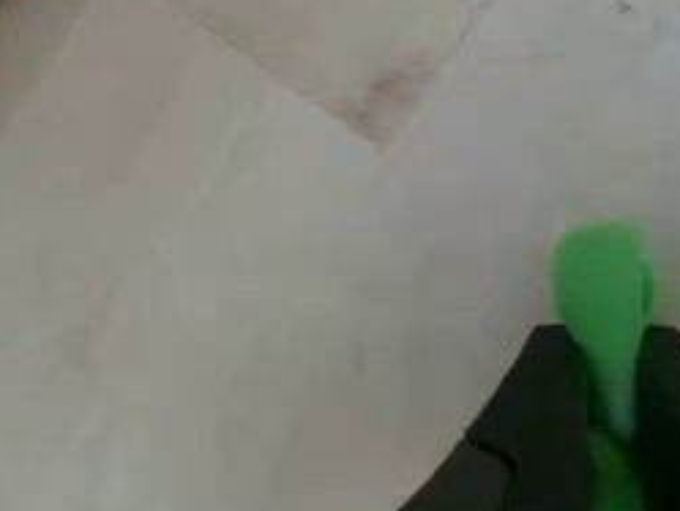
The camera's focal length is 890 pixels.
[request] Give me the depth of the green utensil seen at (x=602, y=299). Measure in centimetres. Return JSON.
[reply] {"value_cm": 8.6}
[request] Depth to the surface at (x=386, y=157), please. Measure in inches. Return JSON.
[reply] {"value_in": 3.6}
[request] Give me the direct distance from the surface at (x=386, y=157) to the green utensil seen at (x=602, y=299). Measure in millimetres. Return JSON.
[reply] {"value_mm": 26}
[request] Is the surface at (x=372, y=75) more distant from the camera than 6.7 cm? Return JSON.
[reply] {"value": true}
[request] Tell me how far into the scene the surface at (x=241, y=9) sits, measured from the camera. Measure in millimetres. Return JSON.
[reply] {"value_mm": 94}
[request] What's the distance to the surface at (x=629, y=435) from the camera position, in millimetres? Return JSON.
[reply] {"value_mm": 88}
